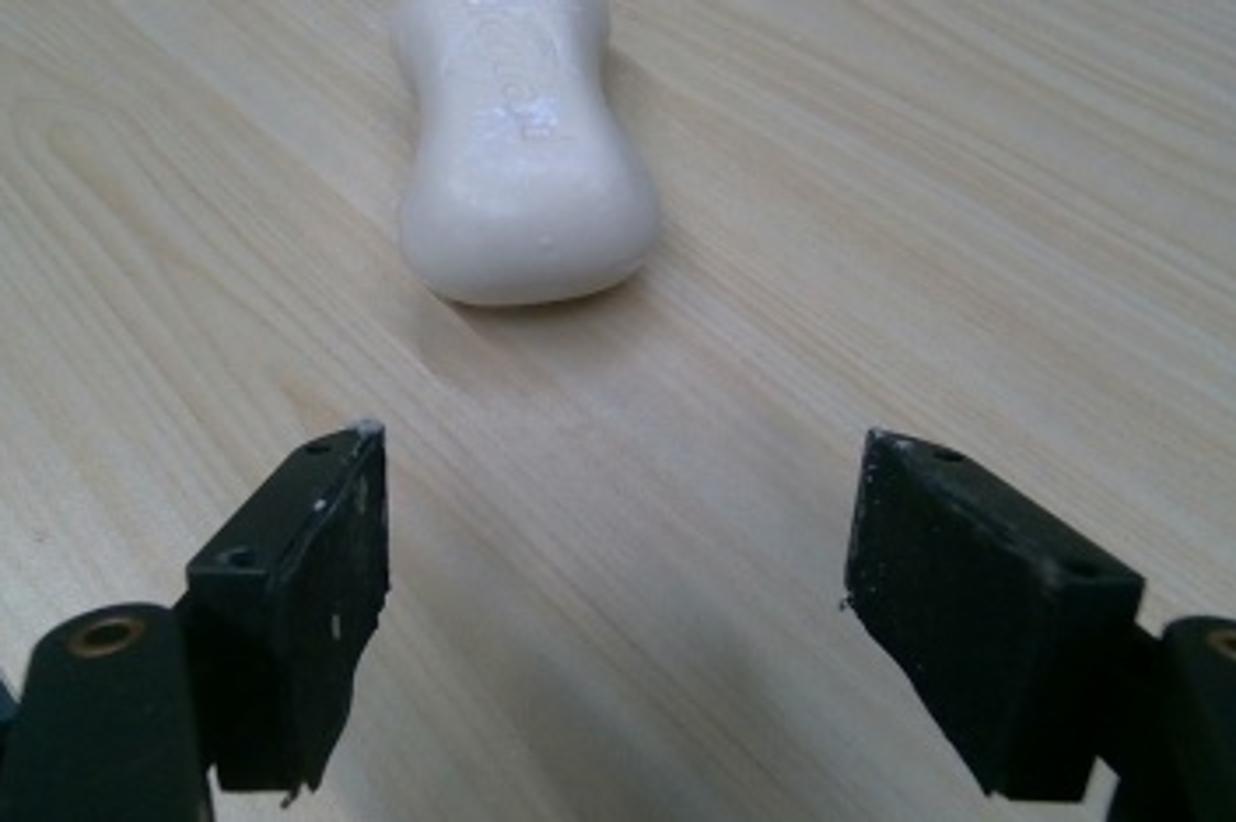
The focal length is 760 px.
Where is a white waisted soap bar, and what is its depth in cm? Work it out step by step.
Pixel: (526, 201)
Edge pixels: (418, 153), (632, 146)
Apparent size = √((632 - 418)² + (153 - 146)²) = 214 px
Physical size ≈ 4.1 cm
Distance = focal length · physical size / apparent size = 760 · 4.1 / 214 = 14.6 cm
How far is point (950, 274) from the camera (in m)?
0.16
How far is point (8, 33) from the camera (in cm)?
20.2
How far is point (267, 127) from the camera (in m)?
0.18
